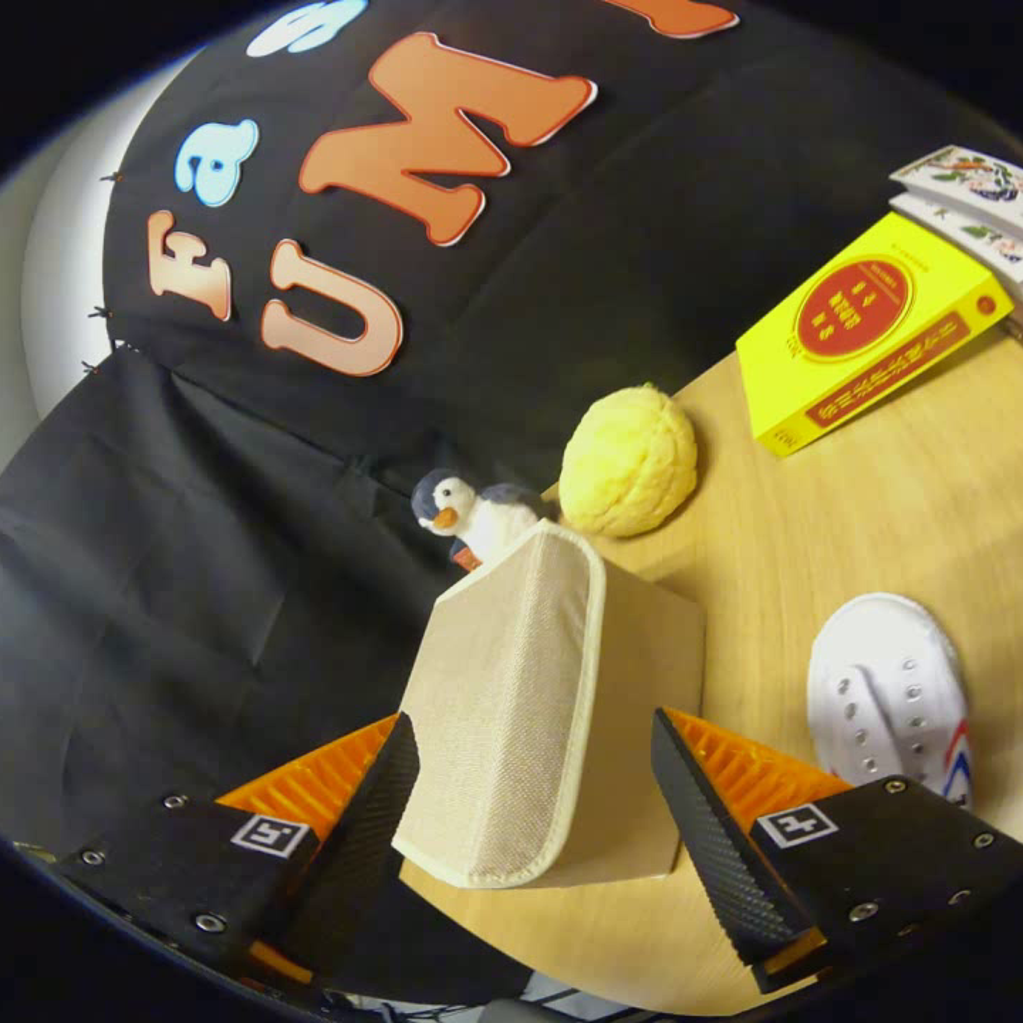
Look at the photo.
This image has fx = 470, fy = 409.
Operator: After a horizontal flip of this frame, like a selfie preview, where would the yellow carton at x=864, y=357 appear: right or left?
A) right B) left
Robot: B
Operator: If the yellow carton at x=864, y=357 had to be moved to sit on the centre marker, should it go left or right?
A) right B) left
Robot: B
